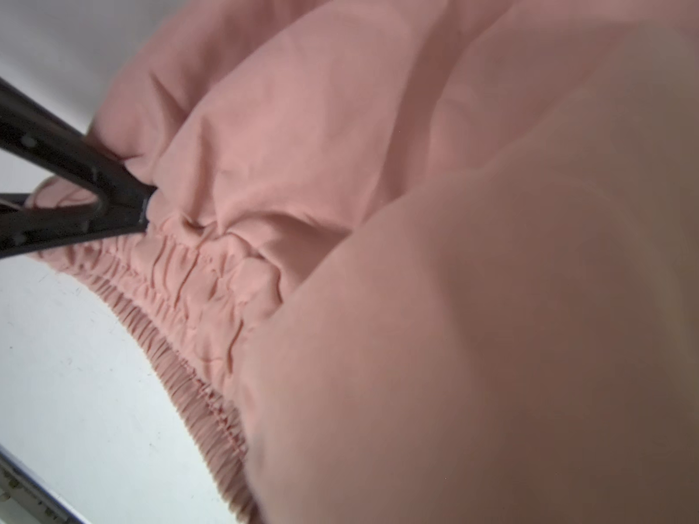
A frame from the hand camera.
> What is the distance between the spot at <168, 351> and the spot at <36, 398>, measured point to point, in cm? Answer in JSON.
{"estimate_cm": 14.5}
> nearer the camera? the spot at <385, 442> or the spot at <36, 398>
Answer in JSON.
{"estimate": "spot at <385, 442>"}
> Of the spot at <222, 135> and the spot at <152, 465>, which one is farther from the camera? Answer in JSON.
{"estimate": "spot at <152, 465>"}
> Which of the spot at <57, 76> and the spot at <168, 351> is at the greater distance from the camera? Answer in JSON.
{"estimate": "spot at <57, 76>"}
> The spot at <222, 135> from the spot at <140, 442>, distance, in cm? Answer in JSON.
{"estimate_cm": 17.2}
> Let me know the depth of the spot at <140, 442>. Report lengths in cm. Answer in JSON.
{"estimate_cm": 16.9}
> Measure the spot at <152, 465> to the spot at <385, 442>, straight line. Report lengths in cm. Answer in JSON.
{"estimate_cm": 16.7}
